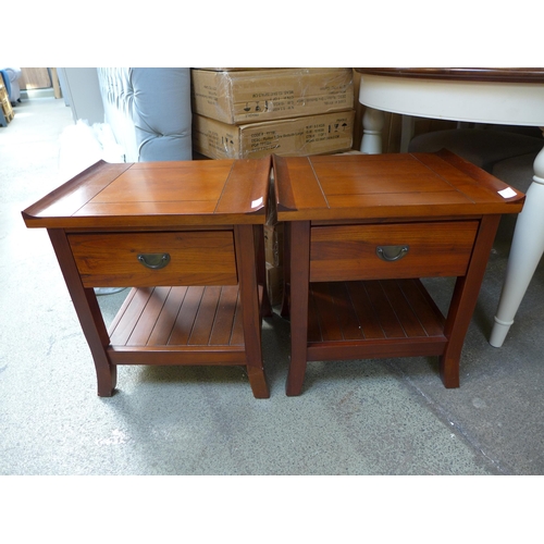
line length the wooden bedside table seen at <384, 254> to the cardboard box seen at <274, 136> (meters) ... 0.6
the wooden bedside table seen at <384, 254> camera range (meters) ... 1.3
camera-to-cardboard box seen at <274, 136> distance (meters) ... 1.7
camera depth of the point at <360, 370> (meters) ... 1.6
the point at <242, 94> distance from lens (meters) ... 1.6
